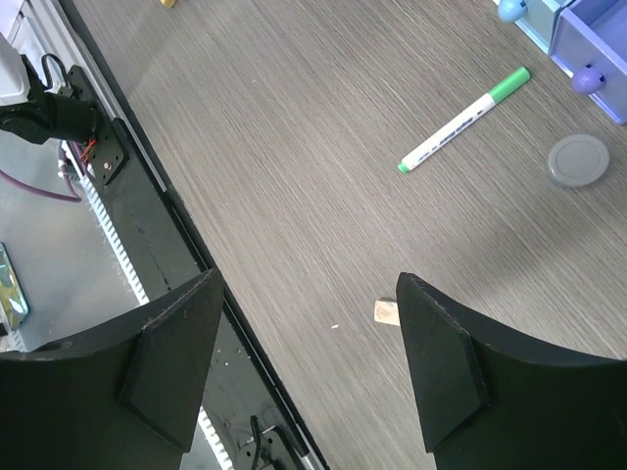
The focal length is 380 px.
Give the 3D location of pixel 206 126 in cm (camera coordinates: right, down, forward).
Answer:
(-13.4, -13.3, 47.2)

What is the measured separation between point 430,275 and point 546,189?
11.5 centimetres

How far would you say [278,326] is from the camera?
1.402 ft

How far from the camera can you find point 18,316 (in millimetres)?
703

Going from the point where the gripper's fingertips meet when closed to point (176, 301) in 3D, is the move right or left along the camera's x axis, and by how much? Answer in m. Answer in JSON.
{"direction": "left", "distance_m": 0.036}

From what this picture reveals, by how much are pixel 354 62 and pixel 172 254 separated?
32.6 centimetres

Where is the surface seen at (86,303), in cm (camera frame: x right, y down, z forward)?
(-36.5, 11.0, 60.8)

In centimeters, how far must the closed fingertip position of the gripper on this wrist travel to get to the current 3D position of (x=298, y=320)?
27.6

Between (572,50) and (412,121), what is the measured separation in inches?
5.04

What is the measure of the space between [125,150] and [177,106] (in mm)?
112

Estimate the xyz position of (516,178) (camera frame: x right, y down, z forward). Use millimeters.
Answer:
(163, -45, 308)

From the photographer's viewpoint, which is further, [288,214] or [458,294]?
[288,214]

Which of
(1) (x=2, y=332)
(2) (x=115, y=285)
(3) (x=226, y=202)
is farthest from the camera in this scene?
(1) (x=2, y=332)

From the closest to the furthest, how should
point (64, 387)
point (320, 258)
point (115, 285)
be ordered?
point (64, 387), point (320, 258), point (115, 285)

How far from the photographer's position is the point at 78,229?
2.013 feet

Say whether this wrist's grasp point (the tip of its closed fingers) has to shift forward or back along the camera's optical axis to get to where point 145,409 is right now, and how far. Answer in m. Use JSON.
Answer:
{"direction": "back", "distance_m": 0.066}

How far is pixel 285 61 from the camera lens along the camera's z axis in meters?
0.41

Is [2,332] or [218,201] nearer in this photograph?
[218,201]

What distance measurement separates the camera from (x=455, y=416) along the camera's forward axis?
9.0 centimetres

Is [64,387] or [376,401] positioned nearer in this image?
[64,387]

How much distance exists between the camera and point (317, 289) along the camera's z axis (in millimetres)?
401

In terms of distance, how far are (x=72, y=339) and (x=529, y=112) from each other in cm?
33.5

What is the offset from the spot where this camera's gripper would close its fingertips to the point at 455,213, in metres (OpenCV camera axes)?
(0.124, -0.036, 0.183)

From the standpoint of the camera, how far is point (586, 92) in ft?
0.83

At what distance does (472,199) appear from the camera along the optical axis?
32.4cm

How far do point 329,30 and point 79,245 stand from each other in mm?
507

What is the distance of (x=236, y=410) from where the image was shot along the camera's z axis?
0.46 metres
